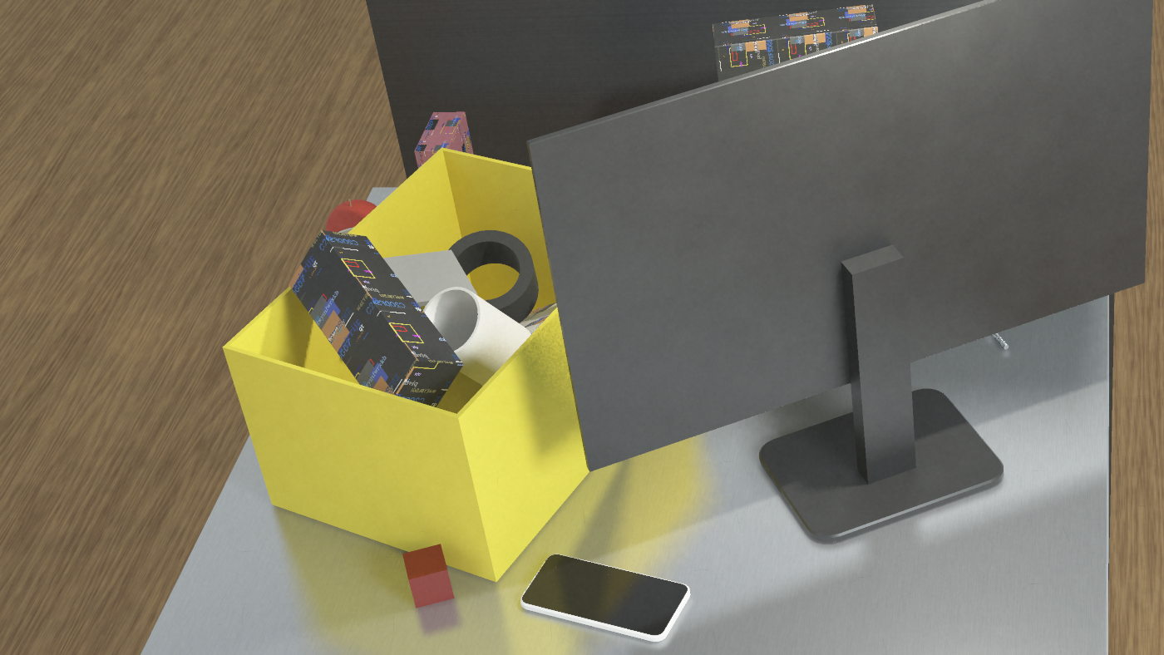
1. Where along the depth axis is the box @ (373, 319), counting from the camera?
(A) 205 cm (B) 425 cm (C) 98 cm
A
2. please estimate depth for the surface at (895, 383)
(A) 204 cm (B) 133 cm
A
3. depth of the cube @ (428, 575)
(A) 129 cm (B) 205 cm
B
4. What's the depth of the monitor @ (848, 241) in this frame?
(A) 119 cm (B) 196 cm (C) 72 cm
B
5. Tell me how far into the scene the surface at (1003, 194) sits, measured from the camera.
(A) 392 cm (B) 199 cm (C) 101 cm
B
